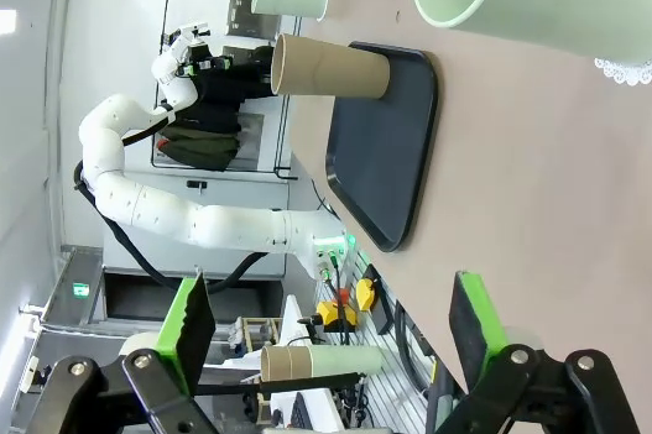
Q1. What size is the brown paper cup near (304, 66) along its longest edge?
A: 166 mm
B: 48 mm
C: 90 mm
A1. A: 166 mm

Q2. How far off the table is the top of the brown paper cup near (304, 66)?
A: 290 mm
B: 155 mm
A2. B: 155 mm

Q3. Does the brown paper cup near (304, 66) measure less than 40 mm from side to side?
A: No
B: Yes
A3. A: No

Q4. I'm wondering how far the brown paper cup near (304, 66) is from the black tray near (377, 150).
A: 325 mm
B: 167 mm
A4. B: 167 mm

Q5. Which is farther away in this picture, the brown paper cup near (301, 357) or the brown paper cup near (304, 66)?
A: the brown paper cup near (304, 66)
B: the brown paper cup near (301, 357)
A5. B: the brown paper cup near (301, 357)

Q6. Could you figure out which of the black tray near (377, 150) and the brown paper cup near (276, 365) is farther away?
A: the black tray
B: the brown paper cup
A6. B: the brown paper cup

